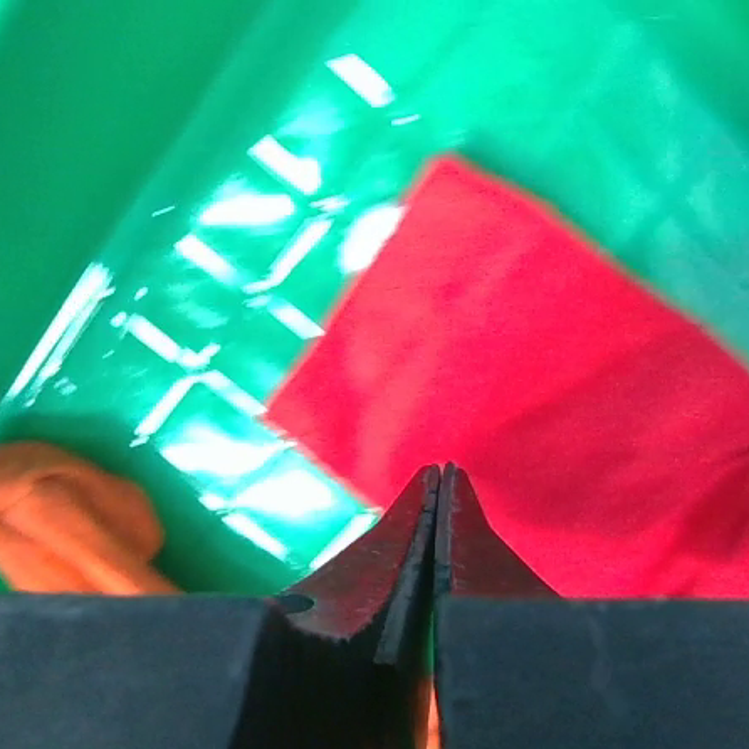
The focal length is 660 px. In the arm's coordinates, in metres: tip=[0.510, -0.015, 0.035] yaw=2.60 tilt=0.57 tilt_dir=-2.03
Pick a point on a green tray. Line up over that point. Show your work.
Green tray: at (741, 146)
Going straight down, the gripper lands at: (445, 461)
Offset right in the picture ≈ 0.064 m
Offset up in the picture ≈ 0.072 m
Picture right, in the arm's axes = (cos(yaw), sin(yaw)) = (cos(2.60), sin(2.60)) = (-0.857, 0.516)
Picture up, in the arm's axes = (-sin(yaw), cos(yaw)) = (-0.516, -0.857)
Move = offset right × picture right + offset up × picture up = 0.064 × (-0.857, 0.516) + 0.072 × (-0.516, -0.857) = (-0.092, -0.029) m
Target = tip + move = (0.510, -0.015) + (-0.092, -0.029) = (0.418, -0.044) m
Length of the move = √((-0.092)² + (-0.029)²) = 0.096 m
Already lined up (within 0.02 m)? 0.096 ≥ 0.02, so no
